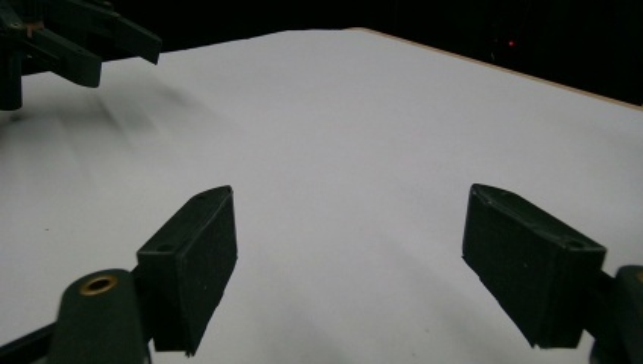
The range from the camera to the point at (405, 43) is 51.0 centimetres.
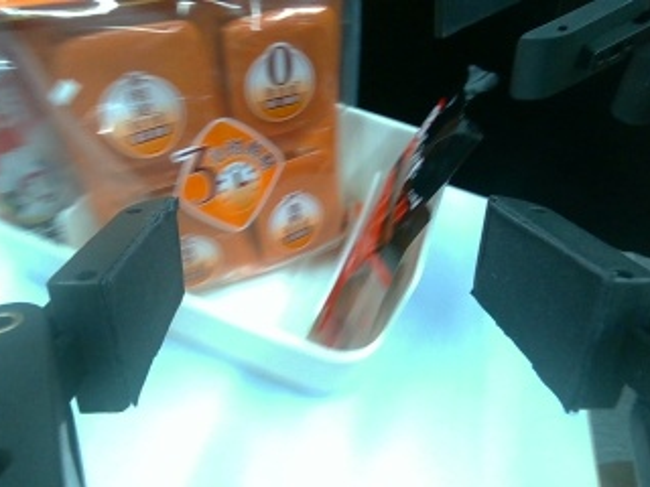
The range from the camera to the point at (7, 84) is 16.9 centimetres.
